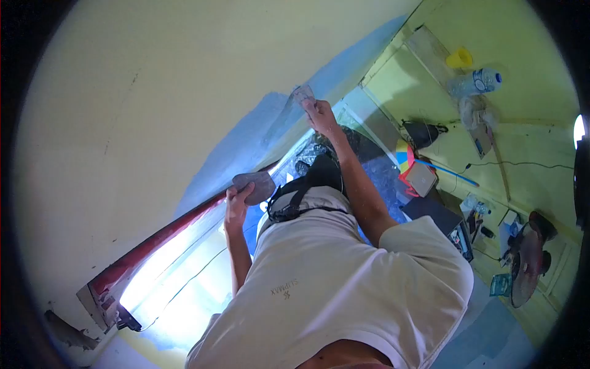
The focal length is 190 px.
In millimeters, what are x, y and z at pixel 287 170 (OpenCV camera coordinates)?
(-157, -141, 2036)

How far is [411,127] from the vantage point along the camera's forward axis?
1.449 m

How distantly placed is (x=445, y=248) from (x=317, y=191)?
1.174 ft

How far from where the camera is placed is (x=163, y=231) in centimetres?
40.0

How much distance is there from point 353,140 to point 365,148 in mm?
159

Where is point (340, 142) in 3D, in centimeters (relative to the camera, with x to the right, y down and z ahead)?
(9.9, -10.4, 47.0)

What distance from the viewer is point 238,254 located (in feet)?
1.448

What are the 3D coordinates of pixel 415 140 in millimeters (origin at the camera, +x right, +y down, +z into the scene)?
(1066, -394, 1502)

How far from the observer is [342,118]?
189.9cm

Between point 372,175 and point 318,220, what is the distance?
5.890 ft

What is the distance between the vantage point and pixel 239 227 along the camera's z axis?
1.519ft

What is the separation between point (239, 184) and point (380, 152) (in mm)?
1802

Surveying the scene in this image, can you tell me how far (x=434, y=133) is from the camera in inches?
43.23

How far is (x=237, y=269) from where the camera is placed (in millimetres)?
428

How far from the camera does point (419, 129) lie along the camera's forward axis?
129.9 cm

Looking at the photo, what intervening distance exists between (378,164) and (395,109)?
653mm

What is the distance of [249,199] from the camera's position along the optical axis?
50.9cm
